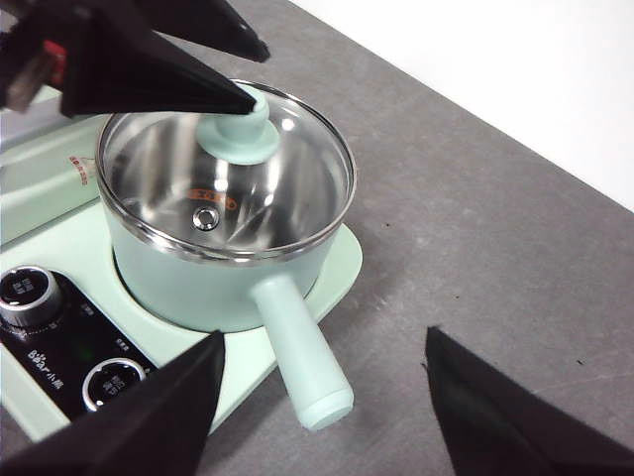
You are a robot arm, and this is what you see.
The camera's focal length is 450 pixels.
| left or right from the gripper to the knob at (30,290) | left |
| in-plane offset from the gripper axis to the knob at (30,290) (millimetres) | 177 to the left; 55 down |
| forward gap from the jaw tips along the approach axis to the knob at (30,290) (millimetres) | 135 |
